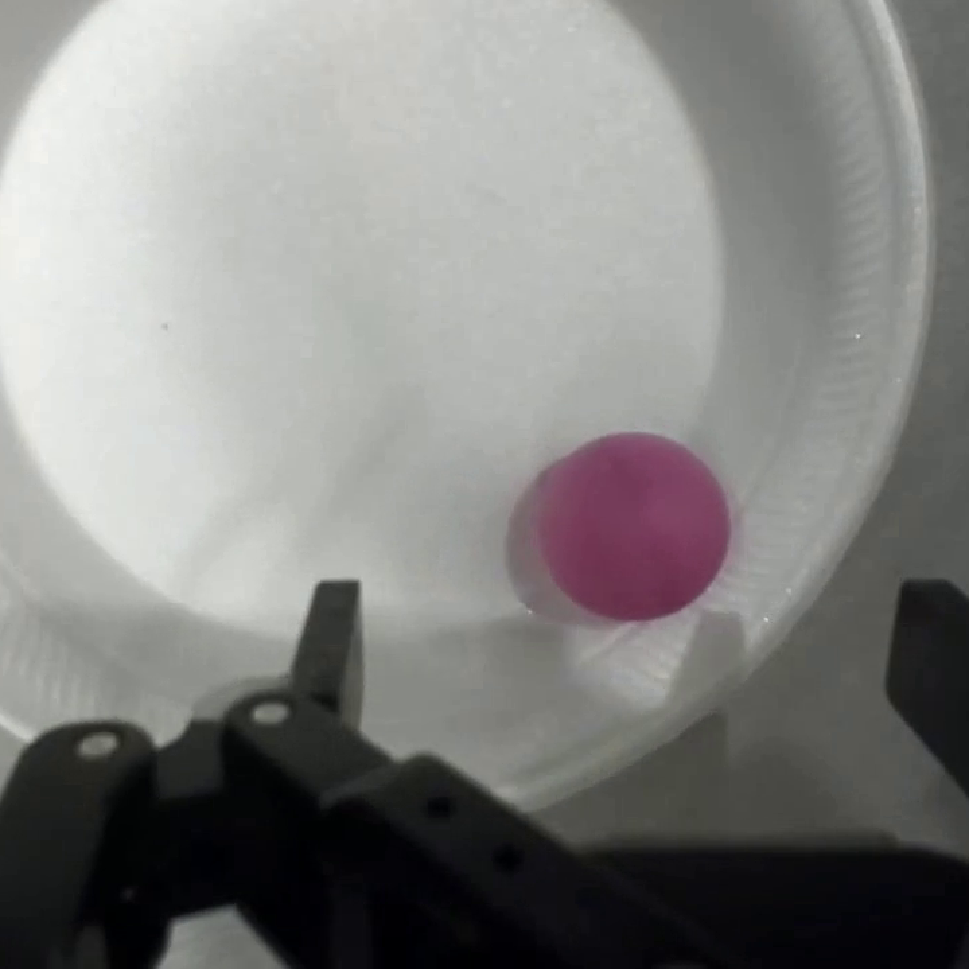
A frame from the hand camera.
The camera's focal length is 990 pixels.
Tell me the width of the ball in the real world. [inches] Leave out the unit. 1.6
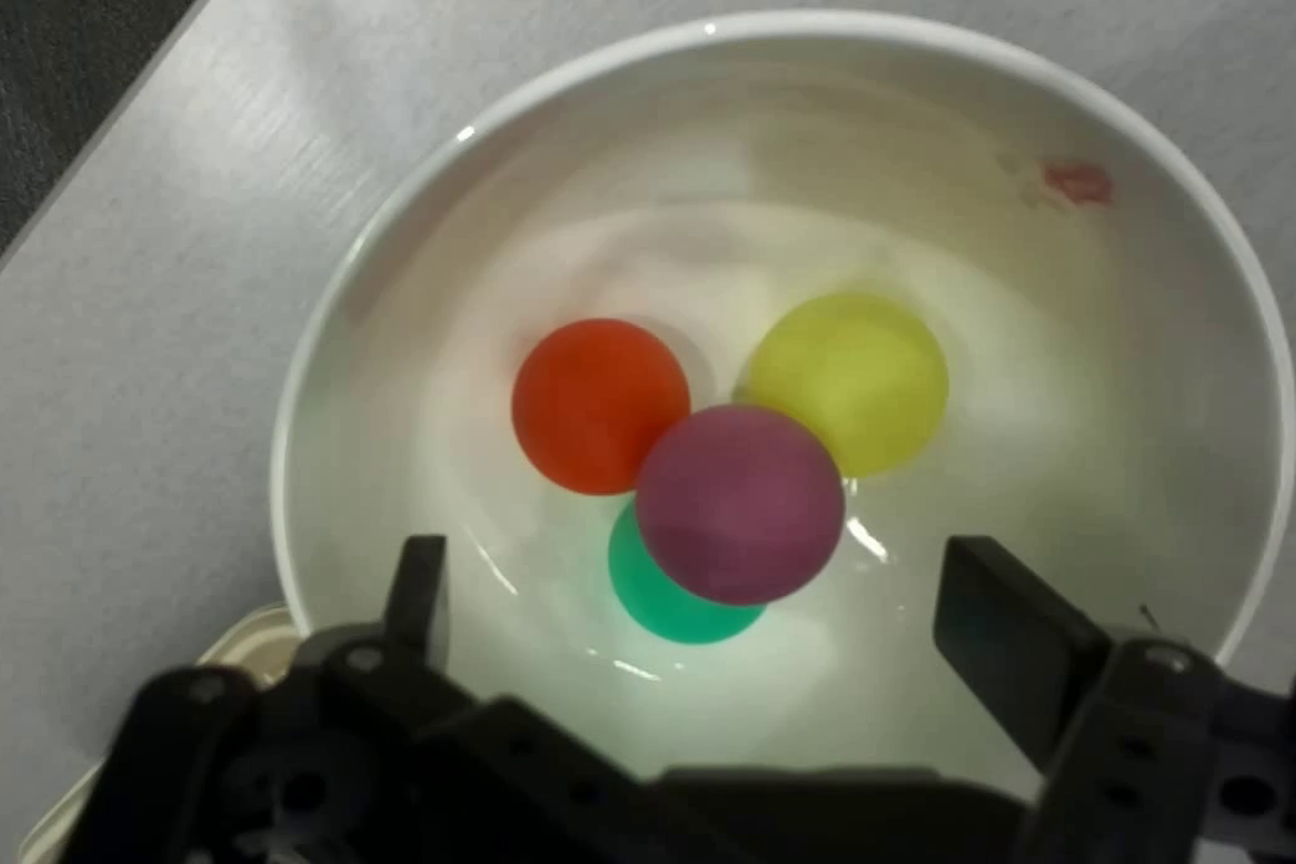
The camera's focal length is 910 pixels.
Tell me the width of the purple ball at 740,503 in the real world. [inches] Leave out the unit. 1.7
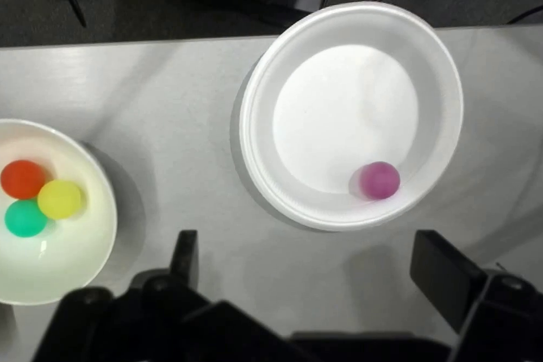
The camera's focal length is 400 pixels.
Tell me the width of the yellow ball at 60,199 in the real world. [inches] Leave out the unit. 1.7
